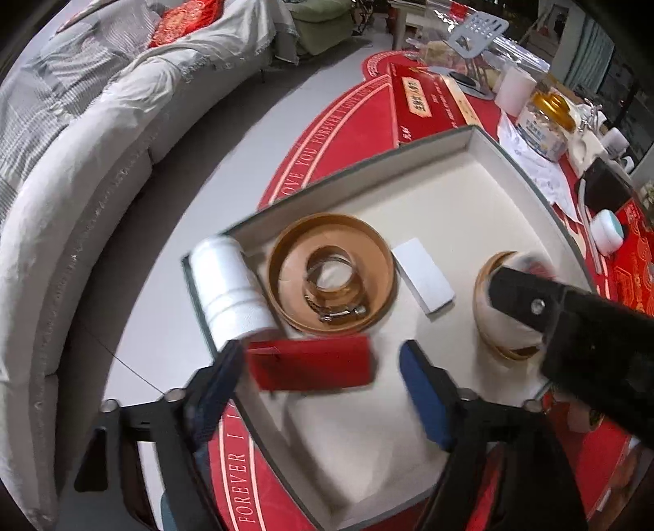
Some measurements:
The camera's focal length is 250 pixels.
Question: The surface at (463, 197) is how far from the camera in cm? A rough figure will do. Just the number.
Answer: 19

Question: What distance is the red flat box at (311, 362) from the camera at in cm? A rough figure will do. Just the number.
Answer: 13

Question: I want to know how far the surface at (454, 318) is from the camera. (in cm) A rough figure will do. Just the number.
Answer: 16

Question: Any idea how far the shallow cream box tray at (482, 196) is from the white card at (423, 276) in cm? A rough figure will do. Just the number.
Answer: 12

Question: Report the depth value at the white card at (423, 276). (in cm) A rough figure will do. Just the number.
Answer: 16

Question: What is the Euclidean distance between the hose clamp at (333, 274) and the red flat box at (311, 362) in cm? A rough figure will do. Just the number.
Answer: 6

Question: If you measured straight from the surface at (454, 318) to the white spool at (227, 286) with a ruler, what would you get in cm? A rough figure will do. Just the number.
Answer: 15

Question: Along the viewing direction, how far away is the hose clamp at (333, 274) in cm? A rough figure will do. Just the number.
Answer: 17

